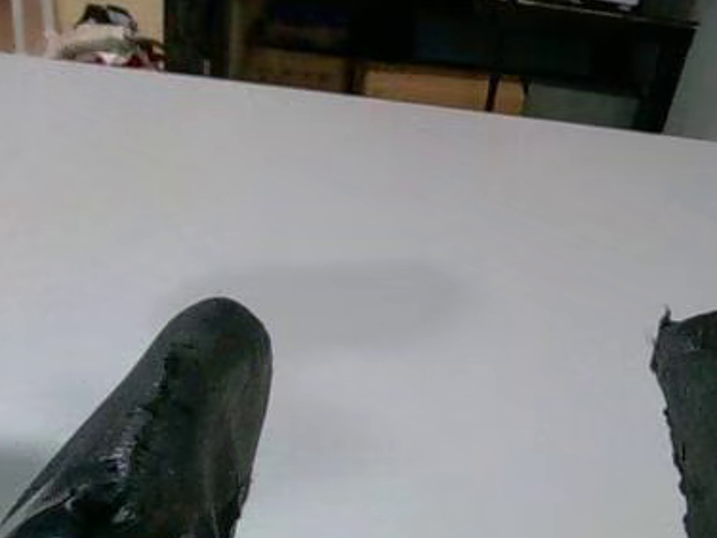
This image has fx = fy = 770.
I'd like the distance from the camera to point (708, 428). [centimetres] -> 8.4 centimetres
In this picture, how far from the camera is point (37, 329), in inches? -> 13.8 inches
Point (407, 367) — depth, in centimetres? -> 34.9 centimetres
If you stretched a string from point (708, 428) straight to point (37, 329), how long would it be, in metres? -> 0.321 metres
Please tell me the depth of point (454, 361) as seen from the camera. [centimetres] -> 35.8 centimetres
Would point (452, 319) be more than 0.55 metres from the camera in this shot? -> no
